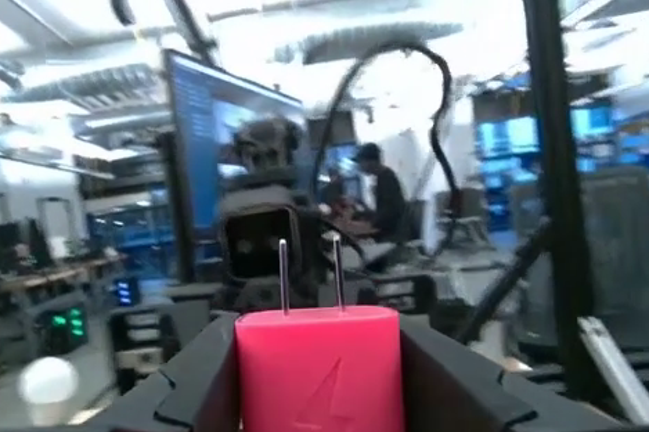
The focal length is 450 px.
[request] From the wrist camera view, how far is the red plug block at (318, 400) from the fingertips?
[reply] Around 0.026 meters.
